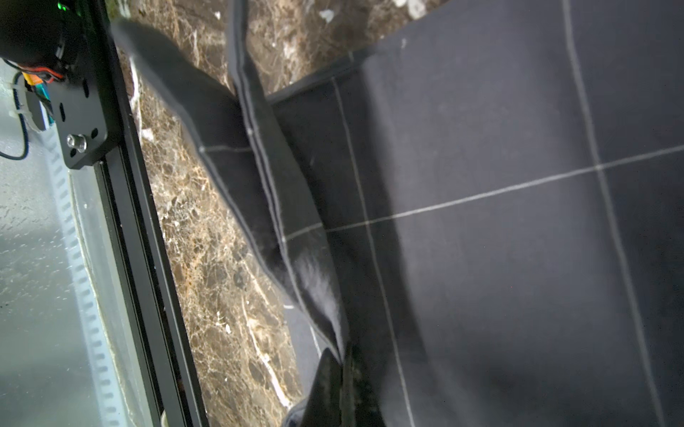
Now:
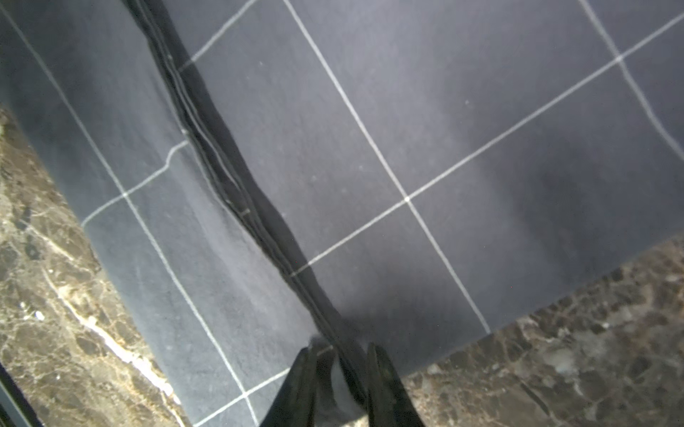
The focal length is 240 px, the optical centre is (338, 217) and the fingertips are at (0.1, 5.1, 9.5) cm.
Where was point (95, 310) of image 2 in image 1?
[272, 351]
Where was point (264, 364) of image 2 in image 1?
out of view
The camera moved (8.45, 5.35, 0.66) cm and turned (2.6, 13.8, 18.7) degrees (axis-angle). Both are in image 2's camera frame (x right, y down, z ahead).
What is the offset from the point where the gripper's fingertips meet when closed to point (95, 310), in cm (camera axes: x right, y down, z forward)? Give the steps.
Match in image 1: (272, 351)
Lens distortion: small
Corrected for the turn = (272, 351) rotated by (-2.6, -13.8, -18.7) degrees = (258, 403)
Shift in x = 258 − 95 = 163 px
Pixels from centre = 258 − 338 = -80 px
Depth = (focal length × move right − pixels from centre × move ahead) / shift = (240 × 8.45 − (-80) × 0.66) / 163 = (2028 − (-52.8)) / 163 = 2080.8 / 163 = 12.8 cm
Right of the camera ≈ -13.0 cm
Down from the camera ≈ 4.6 cm
Offset = (right, down, depth) − fingertips = (-13.0, 4.6, 12.8) − (0.1, 5.1, 9.5) = (-13.1, -0.5, 3.3) cm
Between the fingers? no
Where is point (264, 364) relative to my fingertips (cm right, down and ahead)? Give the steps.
Match in image 1: out of view, so can't triangulate
Depth by eye ≈ 10.6 cm
Right of the camera ≈ -3.3 cm
Down from the camera ≈ 6.1 cm
Offset = (right, down, depth) − fingertips = (-3.3, 6.1, 10.6) − (0.1, 5.1, 9.5) = (-3.4, 1.0, 1.1) cm
Between the fingers? maybe
